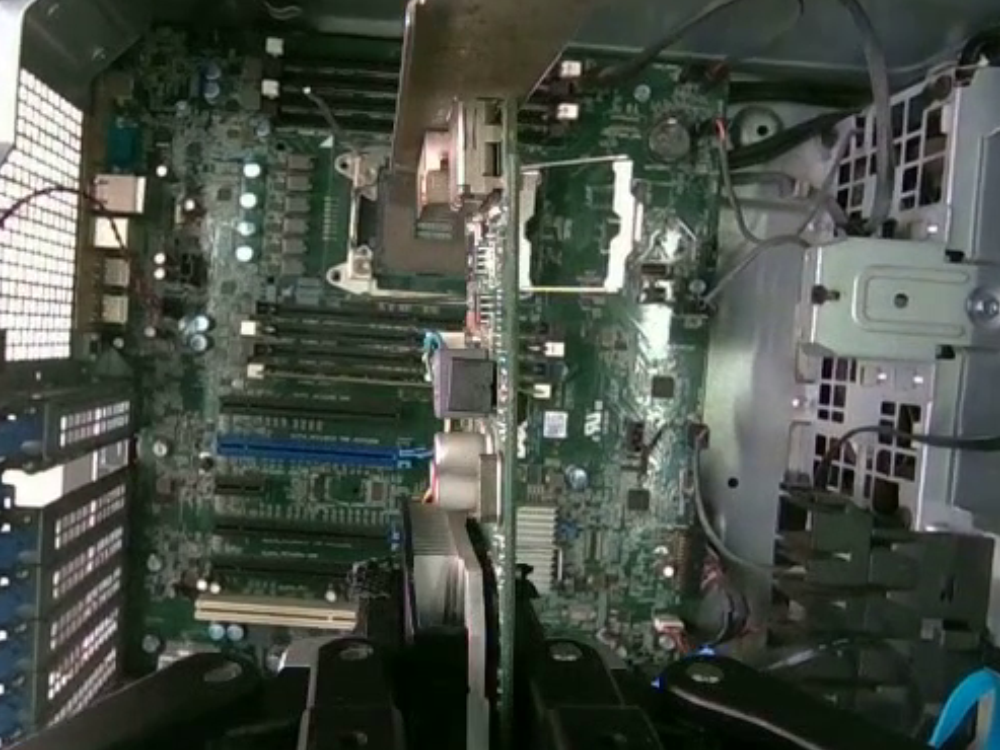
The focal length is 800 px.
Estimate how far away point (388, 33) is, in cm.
39.3
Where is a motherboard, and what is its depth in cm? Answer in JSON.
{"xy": [280, 296], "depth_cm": 39.8}
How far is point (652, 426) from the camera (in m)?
0.403
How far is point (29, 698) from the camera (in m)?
0.296
